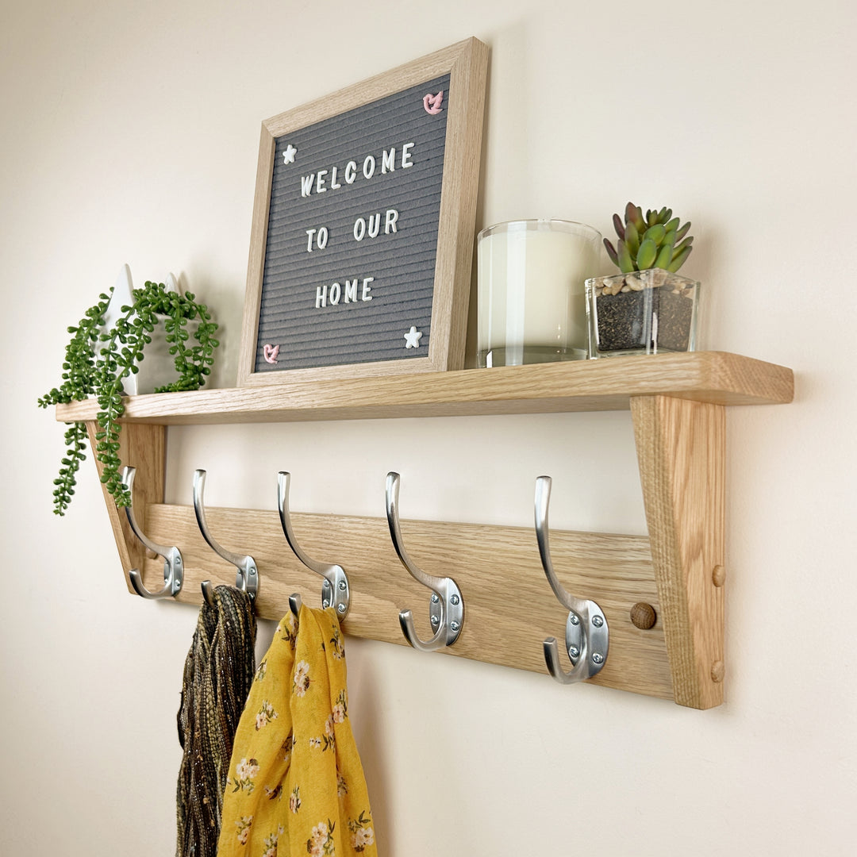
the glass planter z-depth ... 83.3 centimetres
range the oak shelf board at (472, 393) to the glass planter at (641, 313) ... 13.2 centimetres
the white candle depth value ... 91.1 centimetres
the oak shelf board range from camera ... 88.0 centimetres
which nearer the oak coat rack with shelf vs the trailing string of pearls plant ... the oak coat rack with shelf
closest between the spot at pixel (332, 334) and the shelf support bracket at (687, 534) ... the shelf support bracket at (687, 534)
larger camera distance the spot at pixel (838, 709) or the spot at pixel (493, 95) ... the spot at pixel (493, 95)
